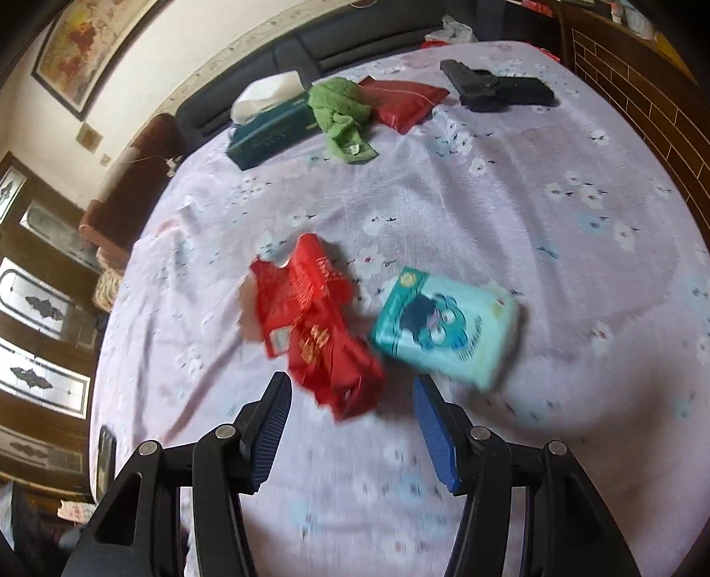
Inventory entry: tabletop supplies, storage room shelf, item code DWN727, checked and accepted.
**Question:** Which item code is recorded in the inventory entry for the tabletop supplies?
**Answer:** The recorded item code is DWN727.

**Question:** Could you check which is nearer to the camera, the crumpled red wrapper at (315, 324) or the green cloth at (341, 113)?
**Answer:** The crumpled red wrapper.

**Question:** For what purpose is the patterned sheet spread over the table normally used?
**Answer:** Covering and protecting a table

**Question:** So which is further, the point at (356, 77) or the dark green tissue box at (270, 126)?
**Answer:** The point at (356, 77).

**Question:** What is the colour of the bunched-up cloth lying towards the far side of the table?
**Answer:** Light green

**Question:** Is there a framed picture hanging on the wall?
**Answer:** Yes, a framed picture is hanging on the wall.

